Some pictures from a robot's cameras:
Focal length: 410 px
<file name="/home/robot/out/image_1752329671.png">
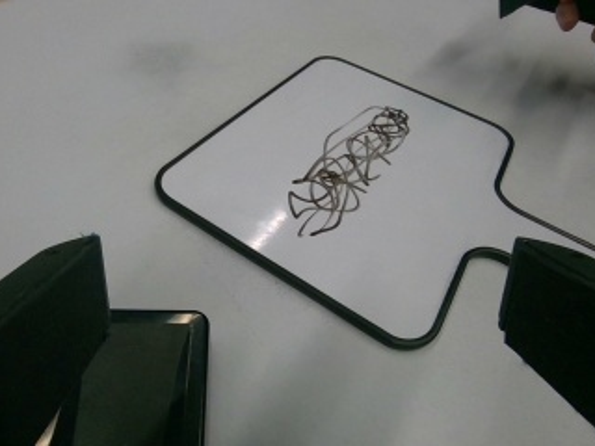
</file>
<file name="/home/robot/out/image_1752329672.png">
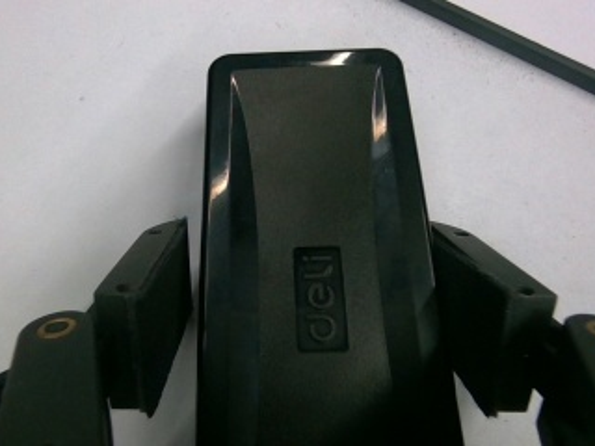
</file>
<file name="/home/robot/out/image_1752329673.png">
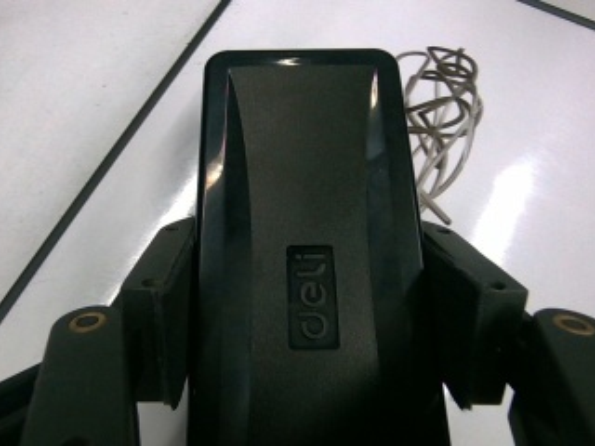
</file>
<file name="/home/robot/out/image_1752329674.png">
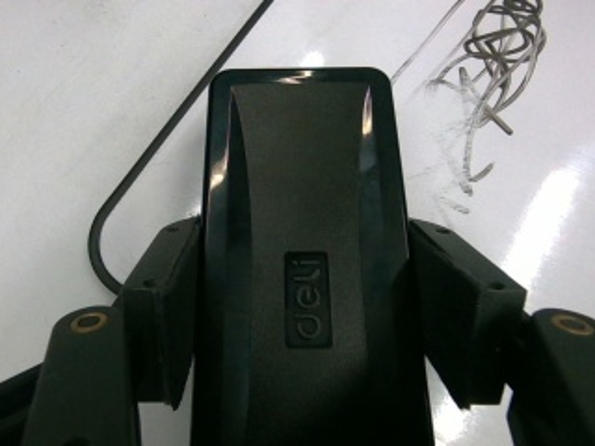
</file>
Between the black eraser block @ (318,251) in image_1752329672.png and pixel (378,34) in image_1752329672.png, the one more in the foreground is the black eraser block @ (318,251) in image_1752329672.png.
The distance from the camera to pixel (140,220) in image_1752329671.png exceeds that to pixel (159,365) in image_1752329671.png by 7.1 cm.
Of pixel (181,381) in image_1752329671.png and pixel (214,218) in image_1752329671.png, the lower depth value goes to pixel (181,381) in image_1752329671.png.
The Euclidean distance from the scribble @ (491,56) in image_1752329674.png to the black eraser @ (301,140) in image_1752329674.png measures 9.9 cm.
